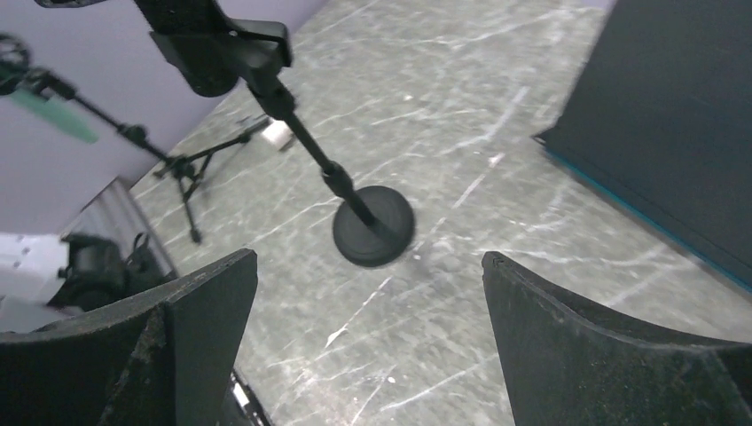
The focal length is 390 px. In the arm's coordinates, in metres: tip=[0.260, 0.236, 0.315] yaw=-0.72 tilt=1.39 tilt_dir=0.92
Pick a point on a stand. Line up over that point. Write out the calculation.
Stand: at (374, 217)
Going straight down, the gripper lands at: (469, 363)
Offset right in the image: about -0.097 m
Offset up in the image: about 0.171 m
Image right, in the arm's axes = (cos(yaw), sin(yaw)) = (cos(-0.72), sin(-0.72)) = (0.752, -0.659)
Image up, in the arm's axes = (-sin(yaw), cos(yaw)) = (0.659, 0.752)
Move = offset right * image right + offset up * image up = -0.097 * (0.752, -0.659) + 0.171 * (0.659, 0.752) = (0.040, 0.193) m
Target = tip + move = (0.260, 0.236) + (0.040, 0.193) = (0.300, 0.429) m
Distance to move = sqrt(0.040^2 + 0.193^2) = 0.197 m
Already lined up (within 0.02 m)? 0.197 >= 0.02, so no
